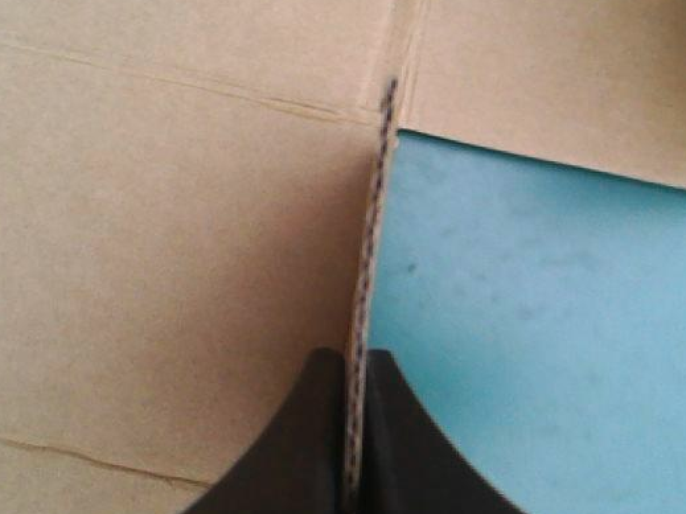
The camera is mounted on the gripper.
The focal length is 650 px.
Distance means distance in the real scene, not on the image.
How far is the spot at column 415, row 354 away from the spot at column 19, row 284? A rough figure will do. Don't use digits.
=> Ten centimetres.
Depth of the spot at column 415, row 354 from the viewer? A rough figure will do. Don't use digits.
=> Seventeen centimetres.
How far off is the spot at column 616, row 205 from whoever took this picture? A rough figure will do. Don't use digits.
=> Eighteen centimetres.
How far is the spot at column 566, row 35 from where the picture was taken? A rough figure will do. Don't use digits.
=> Eighteen centimetres.
how far away is the spot at column 616, row 385 from the camera in this shot
A rough figure will do. Don't use digits.
=> Eighteen centimetres.
is the spot at column 582, row 164 further away than 30 centimetres from cam
=> No.
